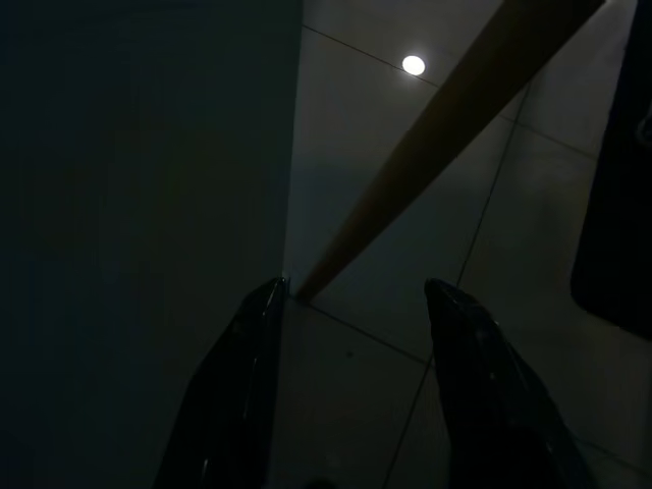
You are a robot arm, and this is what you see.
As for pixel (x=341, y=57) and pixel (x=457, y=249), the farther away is pixel (x=341, y=57).
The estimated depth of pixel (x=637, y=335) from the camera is 83.1 centimeters.
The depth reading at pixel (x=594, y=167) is 94.4 centimeters.
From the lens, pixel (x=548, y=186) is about 89.7 centimeters away.
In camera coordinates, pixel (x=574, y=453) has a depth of 6.3 centimeters.
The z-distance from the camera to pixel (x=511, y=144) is 92.6 centimeters.
